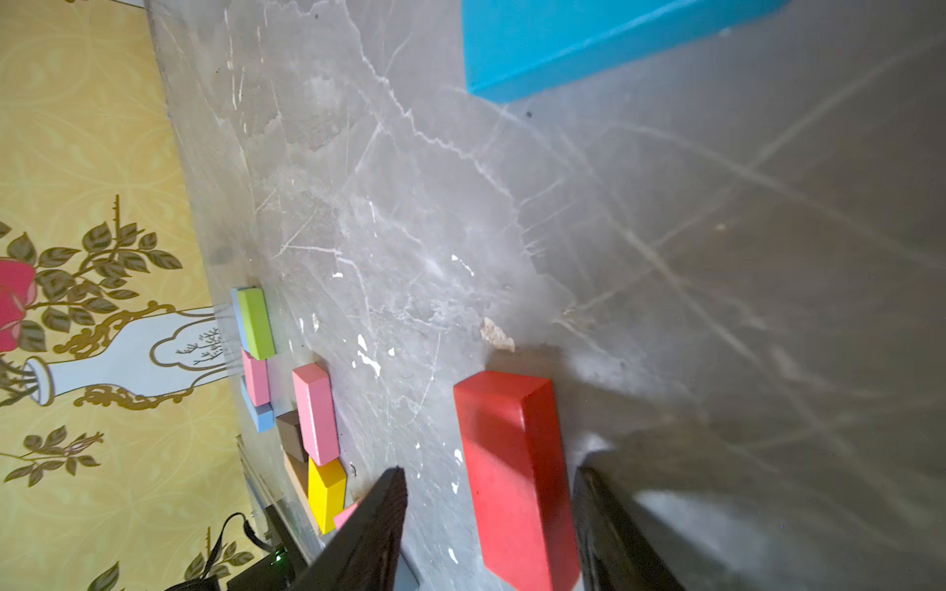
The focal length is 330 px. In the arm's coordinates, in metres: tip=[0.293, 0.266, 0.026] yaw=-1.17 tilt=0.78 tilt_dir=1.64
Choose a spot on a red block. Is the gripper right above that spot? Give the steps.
Red block: pixel (507, 425)
Where the gripper would land: (497, 476)
Gap right in the picture: about 0.003 m
Gap up in the picture: about 0.017 m
Picture right, in the arm's axes = (cos(yaw), sin(yaw)) = (cos(-1.17), sin(-1.17)) = (0.390, -0.921)
Picture up, in the arm's axes = (-sin(yaw), cos(yaw)) = (0.921, 0.390)
Move = gap right * picture right + gap up * picture up = 0.003 * (0.390, -0.921) + 0.017 * (0.921, 0.390) = (0.017, 0.004) m
New position = tip + move = (0.293, 0.266) + (0.017, 0.004) = (0.310, 0.270) m
Distance to move = sqrt(0.017^2 + 0.004^2) = 0.017 m
Lined up (within 0.02 m)? 0.017 < 0.02, so yes
